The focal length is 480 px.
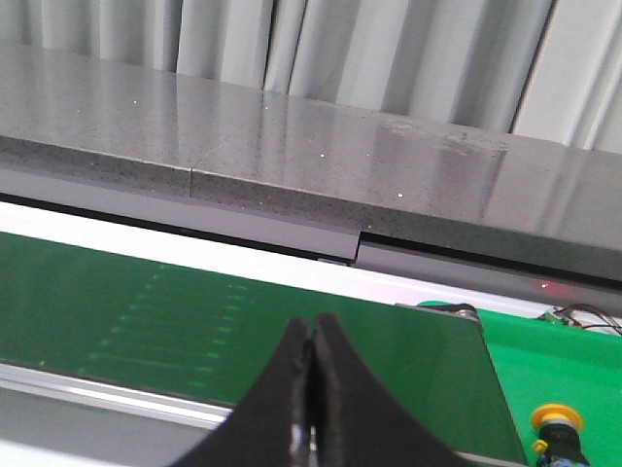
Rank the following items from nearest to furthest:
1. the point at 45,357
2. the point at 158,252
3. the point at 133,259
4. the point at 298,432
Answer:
the point at 298,432
the point at 45,357
the point at 133,259
the point at 158,252

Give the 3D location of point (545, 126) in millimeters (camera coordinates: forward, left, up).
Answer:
(1132, -558, 223)

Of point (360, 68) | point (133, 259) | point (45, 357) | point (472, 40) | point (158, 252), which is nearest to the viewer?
point (45, 357)

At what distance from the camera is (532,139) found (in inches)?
43.73

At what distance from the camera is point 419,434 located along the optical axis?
67mm

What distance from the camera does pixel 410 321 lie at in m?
0.417

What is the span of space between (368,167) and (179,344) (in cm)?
45.0

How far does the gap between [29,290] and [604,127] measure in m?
1.199

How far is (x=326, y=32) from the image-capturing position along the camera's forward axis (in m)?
1.091

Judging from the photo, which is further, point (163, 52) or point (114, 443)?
point (163, 52)

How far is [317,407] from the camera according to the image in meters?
0.092

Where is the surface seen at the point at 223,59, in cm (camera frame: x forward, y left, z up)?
(114.4, 20.2, 38.6)

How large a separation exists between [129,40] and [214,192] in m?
0.758

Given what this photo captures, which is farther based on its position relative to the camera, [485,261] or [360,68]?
[360,68]

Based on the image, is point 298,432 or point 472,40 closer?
point 298,432

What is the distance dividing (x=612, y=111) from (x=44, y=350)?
121.9 cm

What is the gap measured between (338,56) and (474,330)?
87.0 cm

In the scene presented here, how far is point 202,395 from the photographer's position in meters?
0.308

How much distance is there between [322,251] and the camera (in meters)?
0.635

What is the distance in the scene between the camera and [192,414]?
1.012 ft

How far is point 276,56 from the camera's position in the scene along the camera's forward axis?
43.68 inches

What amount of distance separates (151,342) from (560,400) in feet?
1.248

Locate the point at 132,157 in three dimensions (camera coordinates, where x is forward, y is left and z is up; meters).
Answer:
(0.600, 0.219, 0.081)
